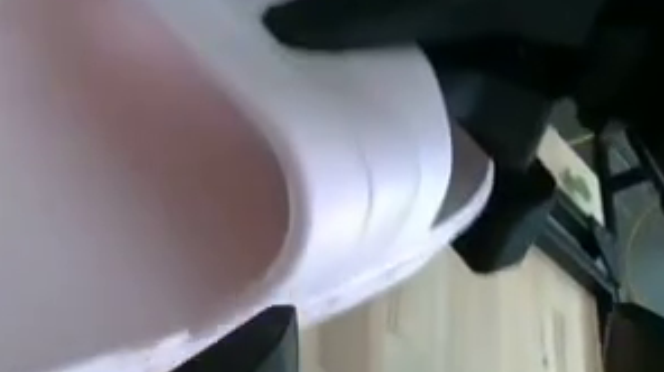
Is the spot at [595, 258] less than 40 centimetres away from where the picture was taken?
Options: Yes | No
No
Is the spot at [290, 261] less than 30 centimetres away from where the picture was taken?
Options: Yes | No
Yes
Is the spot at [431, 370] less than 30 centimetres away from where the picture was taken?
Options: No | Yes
No
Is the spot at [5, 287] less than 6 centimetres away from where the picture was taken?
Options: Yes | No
No
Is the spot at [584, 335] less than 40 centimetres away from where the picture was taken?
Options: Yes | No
No
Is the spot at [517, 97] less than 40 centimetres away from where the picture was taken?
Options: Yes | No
Yes
